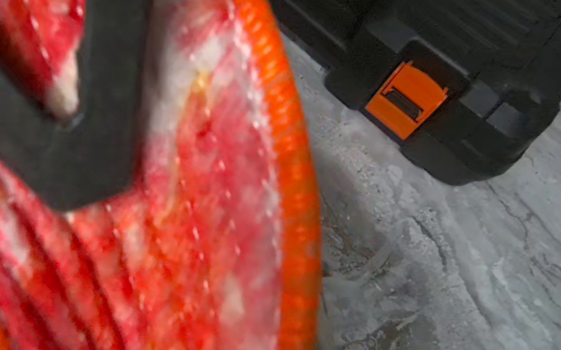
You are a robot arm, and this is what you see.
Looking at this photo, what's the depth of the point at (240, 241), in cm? Roughly 7.3 cm
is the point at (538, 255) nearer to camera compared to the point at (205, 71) No
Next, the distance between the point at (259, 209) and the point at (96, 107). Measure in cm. Roughly 3.0 cm
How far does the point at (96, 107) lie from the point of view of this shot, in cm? Roughly 6.0 cm
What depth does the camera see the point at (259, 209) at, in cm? Roughly 7.2 cm
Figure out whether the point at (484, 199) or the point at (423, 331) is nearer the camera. The point at (423, 331)
